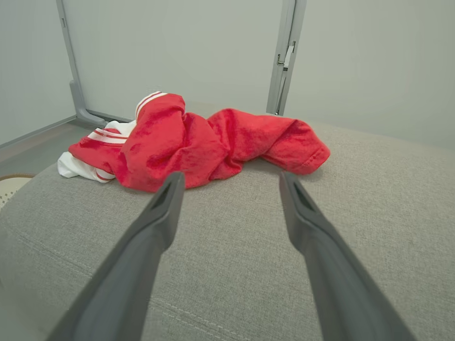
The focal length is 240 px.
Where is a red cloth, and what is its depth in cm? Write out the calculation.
Pixel: (177, 142)
Edge pixels: (70, 151), (309, 126)
Size in the image = √((309 - 70)² + (151 - 126)²) = 240 px
True size ≈ 31.4 cm
Depth = focal length × true size / size in the image = 240 × 31.4 / 240 = 31.4 cm
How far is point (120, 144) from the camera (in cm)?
32.4
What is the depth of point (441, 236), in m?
0.250
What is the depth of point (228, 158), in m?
0.319
